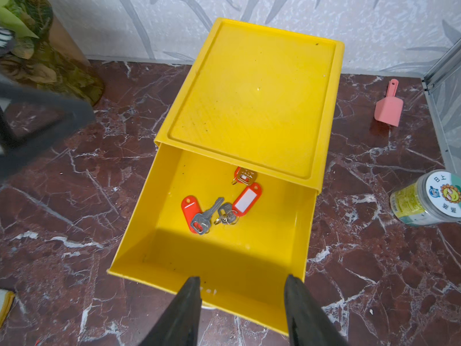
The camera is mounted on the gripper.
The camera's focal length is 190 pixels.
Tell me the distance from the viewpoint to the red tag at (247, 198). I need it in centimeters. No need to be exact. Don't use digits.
twenty-six centimetres
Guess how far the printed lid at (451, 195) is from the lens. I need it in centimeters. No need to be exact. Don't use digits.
thirty-three centimetres
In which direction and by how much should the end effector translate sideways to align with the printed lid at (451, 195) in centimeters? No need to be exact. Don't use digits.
thirty-five centimetres to the right
